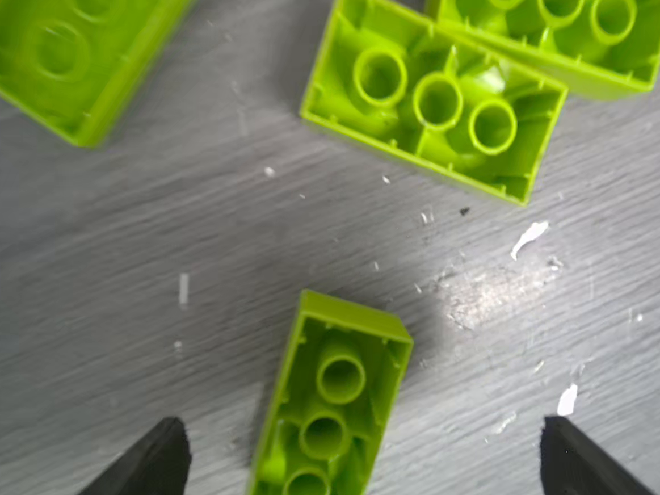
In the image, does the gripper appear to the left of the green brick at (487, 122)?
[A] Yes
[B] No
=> A
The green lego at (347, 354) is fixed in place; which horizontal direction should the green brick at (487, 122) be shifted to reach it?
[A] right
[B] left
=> B
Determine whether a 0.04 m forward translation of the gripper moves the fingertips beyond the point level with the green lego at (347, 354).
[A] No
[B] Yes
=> B
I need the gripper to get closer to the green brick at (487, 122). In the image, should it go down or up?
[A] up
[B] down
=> A
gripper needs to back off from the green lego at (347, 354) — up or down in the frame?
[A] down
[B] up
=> A
